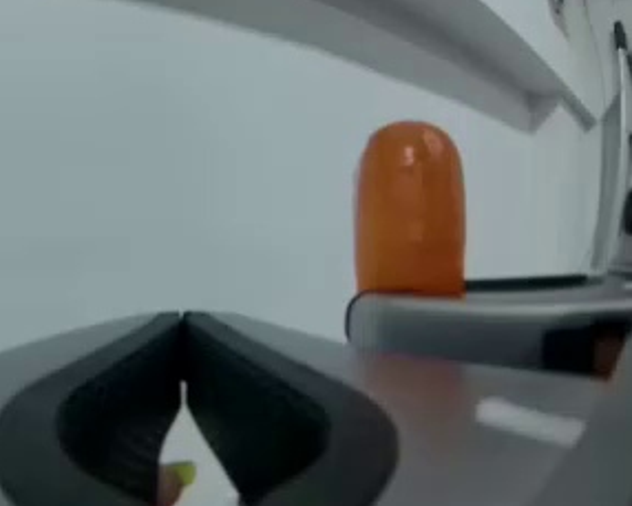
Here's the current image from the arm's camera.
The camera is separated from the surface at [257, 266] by 0.551 m.
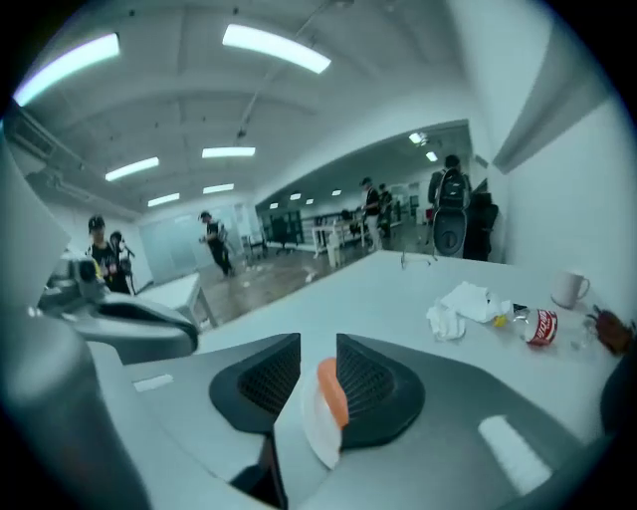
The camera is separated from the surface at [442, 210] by 1.130 m.
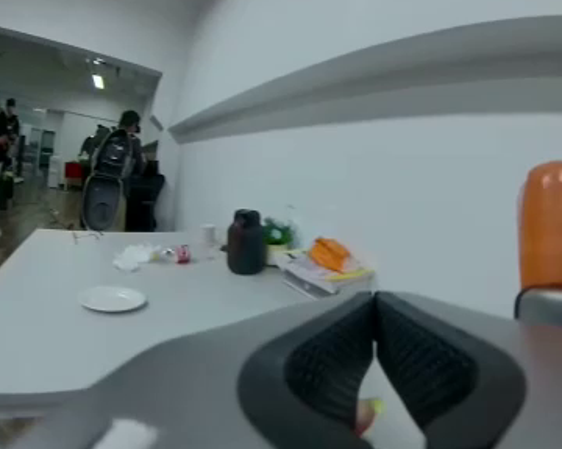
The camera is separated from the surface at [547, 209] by 0.066 m.
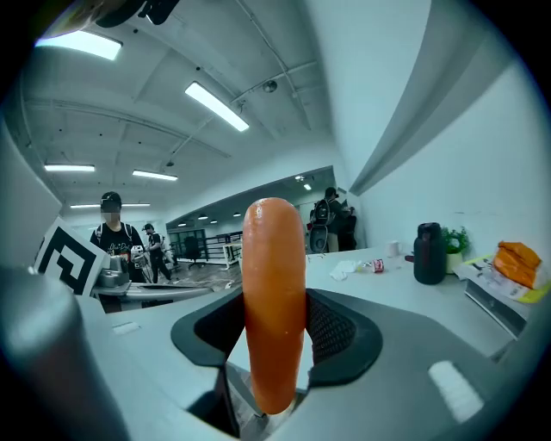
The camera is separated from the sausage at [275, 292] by 0.077 m.
